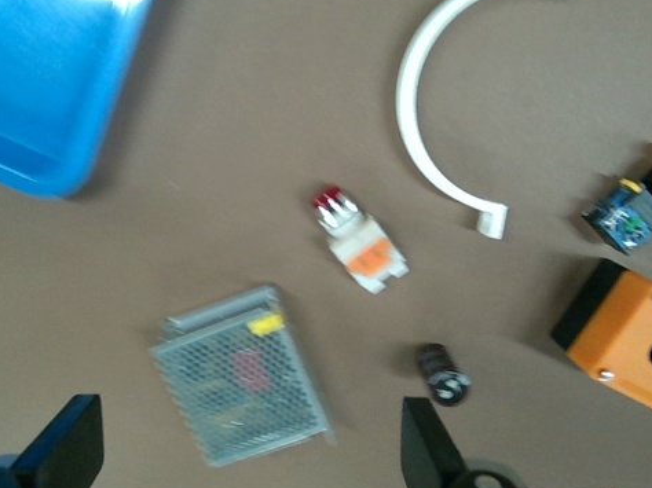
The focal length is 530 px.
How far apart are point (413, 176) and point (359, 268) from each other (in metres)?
0.081

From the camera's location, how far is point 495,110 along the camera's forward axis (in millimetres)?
391

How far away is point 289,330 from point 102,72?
0.236 m

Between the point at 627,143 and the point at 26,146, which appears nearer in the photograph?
the point at 26,146

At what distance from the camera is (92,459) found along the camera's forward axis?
145 mm

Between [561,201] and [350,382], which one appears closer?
[561,201]

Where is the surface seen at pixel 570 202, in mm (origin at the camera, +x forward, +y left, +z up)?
(412, -182, 31)

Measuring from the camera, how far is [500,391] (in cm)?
45.4

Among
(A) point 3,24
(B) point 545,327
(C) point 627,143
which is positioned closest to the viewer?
(A) point 3,24

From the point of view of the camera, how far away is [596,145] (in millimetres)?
401

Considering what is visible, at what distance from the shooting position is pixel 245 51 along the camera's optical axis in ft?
1.216

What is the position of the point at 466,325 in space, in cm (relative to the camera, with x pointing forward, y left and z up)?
(43.6, -11.1, -6.4)

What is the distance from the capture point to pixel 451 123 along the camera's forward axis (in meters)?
0.392

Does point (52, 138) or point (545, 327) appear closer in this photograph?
point (52, 138)

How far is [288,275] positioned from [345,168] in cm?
9.4

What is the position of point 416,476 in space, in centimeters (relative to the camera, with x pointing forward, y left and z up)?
(13.8, -2.2, -5.9)

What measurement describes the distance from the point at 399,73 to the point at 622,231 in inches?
7.65

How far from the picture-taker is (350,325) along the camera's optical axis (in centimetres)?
43.1

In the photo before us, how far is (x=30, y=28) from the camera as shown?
1.171 ft

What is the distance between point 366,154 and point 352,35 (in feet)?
0.279

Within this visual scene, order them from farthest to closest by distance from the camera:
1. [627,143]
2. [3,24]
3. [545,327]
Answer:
[545,327] > [627,143] > [3,24]

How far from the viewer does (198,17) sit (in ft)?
1.189

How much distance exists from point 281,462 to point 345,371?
10.3 centimetres
